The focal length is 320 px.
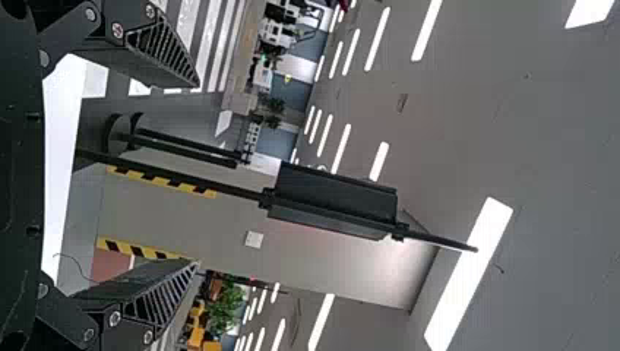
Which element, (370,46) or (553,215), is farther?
(370,46)

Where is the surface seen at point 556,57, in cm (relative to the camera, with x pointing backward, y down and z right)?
(-201.1, -74.5, 157.5)

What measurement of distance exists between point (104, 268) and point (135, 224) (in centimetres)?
94.8

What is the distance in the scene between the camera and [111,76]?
193.9 centimetres

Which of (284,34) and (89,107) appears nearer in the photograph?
(89,107)

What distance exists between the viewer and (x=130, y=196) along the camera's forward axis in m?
2.251

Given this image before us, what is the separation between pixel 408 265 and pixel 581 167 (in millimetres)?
1405

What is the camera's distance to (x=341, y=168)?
6283mm

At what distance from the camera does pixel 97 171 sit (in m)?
2.068

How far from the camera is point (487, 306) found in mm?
2036

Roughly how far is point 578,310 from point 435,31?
10.726 feet

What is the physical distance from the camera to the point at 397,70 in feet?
15.275

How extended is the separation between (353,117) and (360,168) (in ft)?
5.285

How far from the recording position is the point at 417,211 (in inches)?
124.69

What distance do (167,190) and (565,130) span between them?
2576 mm

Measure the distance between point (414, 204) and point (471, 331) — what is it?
4.461 feet

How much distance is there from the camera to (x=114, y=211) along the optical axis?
2.266 m

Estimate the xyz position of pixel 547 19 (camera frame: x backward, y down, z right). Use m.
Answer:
(-2.158, -1.061, 1.629)

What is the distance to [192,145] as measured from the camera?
2572 millimetres

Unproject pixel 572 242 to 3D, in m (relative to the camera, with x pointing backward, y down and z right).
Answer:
(-1.631, 0.356, 1.361)

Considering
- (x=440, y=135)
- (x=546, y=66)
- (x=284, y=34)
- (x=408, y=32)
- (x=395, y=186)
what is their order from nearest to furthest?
(x=546, y=66) → (x=440, y=135) → (x=395, y=186) → (x=408, y=32) → (x=284, y=34)

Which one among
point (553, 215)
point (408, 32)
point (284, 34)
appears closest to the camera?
point (553, 215)

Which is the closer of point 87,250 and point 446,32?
point 87,250
